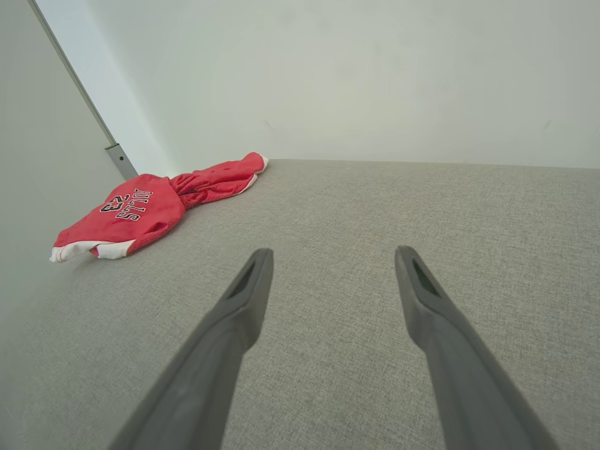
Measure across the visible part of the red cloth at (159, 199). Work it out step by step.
Real size: about 30.8 cm
Edges: (51, 261), (228, 161)
Size in pixels = sqrt((228 - 51)^2 + (261 - 161)^2) = 203 px
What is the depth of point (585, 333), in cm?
16.7
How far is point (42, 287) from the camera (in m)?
0.39
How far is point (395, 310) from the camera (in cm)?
20.9
